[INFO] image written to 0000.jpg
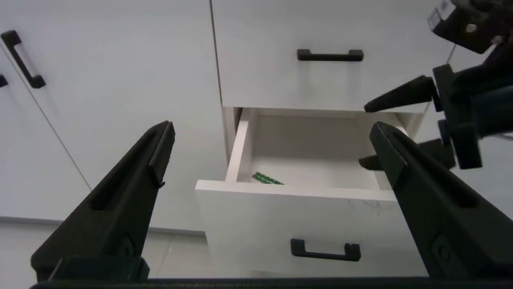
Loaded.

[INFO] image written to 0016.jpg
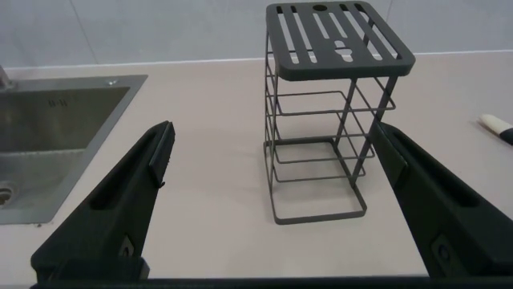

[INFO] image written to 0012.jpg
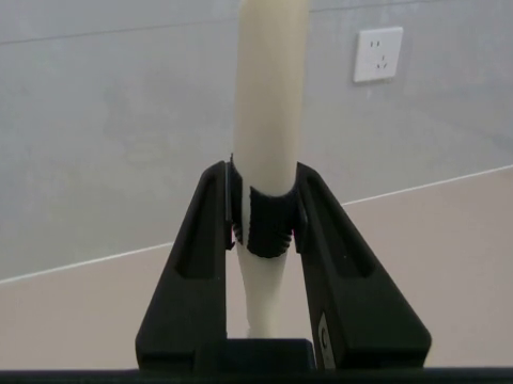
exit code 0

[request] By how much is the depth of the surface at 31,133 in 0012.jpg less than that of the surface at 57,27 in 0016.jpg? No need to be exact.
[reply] 17 cm
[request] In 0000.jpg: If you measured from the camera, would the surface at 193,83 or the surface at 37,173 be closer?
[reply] The surface at 193,83
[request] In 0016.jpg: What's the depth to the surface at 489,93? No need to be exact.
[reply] 51 cm
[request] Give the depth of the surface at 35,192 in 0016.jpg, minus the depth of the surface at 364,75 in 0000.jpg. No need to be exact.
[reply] 17 cm
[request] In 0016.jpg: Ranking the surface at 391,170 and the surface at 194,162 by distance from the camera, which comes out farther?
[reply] The surface at 194,162
